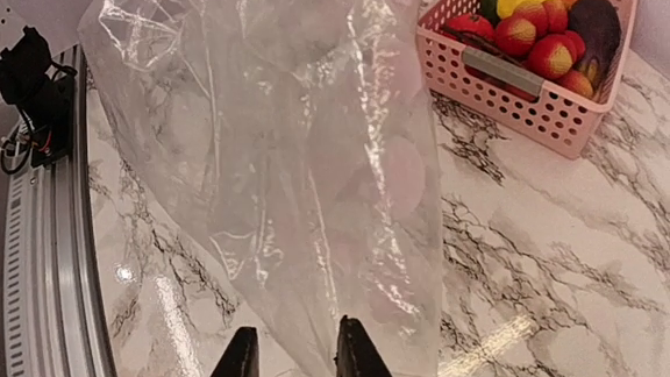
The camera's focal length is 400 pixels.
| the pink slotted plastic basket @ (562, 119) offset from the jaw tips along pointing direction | 21.7 centimeters |
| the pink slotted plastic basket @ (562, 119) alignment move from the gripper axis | right by 24.7 centimeters, then down by 2.9 centimeters |
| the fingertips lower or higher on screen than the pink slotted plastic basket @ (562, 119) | lower |
